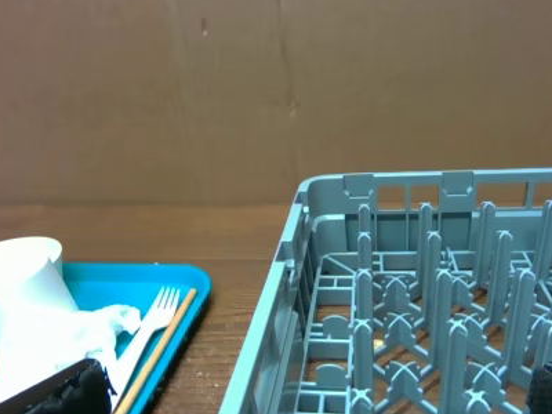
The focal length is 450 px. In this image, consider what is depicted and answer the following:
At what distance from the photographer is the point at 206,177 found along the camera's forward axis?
668mm

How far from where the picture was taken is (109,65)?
2.065 feet

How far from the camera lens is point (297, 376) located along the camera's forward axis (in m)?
0.302

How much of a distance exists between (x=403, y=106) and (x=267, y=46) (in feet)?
0.617

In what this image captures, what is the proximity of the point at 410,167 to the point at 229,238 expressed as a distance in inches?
10.09

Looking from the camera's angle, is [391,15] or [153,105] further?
[153,105]

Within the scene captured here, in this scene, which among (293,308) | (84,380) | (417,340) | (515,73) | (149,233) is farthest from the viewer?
(149,233)

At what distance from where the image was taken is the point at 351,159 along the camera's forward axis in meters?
0.605

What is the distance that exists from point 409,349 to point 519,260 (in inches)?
6.40

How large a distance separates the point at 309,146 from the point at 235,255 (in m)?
0.187

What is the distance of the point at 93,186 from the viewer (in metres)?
0.724

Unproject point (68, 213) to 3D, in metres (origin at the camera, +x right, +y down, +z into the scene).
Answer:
(-0.313, 0.010, 0.710)

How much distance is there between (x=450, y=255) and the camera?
0.431m

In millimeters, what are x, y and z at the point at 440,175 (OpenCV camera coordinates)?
(157, -30, 414)

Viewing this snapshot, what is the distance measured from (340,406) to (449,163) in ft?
1.275

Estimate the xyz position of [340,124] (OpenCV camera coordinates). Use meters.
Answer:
(0.086, -0.108, 0.589)

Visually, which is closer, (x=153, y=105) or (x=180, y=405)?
(x=180, y=405)

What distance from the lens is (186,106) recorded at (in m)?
0.629

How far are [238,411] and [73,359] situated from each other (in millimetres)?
233

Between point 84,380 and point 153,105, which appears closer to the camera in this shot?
point 84,380

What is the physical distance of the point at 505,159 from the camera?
556 millimetres

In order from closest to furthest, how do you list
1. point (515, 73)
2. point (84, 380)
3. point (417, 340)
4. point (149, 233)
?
point (84, 380), point (417, 340), point (515, 73), point (149, 233)

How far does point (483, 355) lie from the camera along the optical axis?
0.325 metres
